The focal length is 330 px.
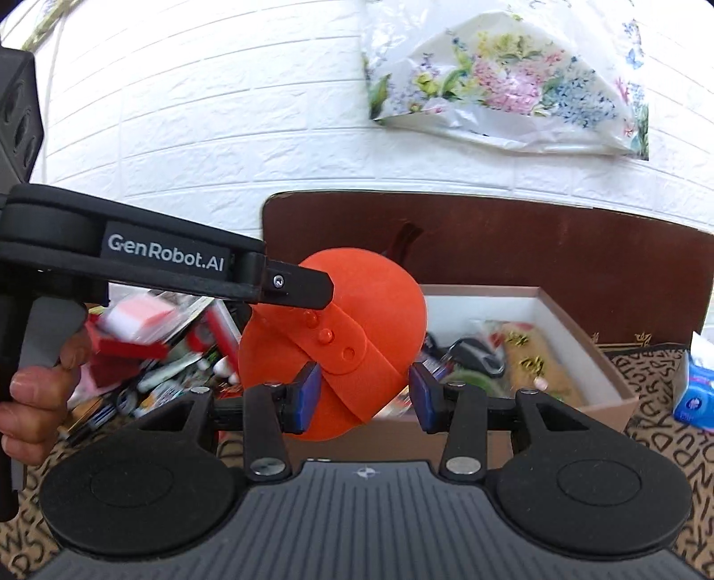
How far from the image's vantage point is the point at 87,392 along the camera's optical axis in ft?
0.95

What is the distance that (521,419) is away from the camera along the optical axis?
0.07 meters

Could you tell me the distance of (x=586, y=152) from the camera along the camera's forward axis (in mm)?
384

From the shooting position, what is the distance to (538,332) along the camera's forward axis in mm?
394

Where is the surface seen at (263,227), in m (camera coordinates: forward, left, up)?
(0.479, 0.152, 0.094)

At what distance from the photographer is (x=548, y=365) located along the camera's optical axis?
1.040ft

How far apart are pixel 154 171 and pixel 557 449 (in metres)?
0.64

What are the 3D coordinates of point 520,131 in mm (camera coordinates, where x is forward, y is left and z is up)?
(380, -210, 215)

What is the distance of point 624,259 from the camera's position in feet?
1.35

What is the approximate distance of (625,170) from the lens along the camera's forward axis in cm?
39.5

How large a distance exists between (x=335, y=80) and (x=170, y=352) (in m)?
0.45

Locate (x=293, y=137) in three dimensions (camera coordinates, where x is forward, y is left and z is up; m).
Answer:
(0.444, 0.104, 0.223)

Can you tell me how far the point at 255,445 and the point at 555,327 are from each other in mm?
396

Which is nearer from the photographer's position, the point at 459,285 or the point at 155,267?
the point at 155,267

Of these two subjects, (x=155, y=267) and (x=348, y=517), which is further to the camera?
(x=155, y=267)

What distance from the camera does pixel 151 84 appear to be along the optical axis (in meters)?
0.42

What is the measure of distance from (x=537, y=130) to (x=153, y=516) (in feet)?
1.63

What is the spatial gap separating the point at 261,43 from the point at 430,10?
260 mm

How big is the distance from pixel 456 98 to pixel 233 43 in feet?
1.19

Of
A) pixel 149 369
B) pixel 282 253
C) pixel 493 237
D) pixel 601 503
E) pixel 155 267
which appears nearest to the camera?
pixel 601 503

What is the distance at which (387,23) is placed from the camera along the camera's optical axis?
0.33 meters

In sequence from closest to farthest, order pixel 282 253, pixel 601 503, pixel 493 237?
1. pixel 601 503
2. pixel 493 237
3. pixel 282 253

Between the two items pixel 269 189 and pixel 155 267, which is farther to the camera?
pixel 269 189
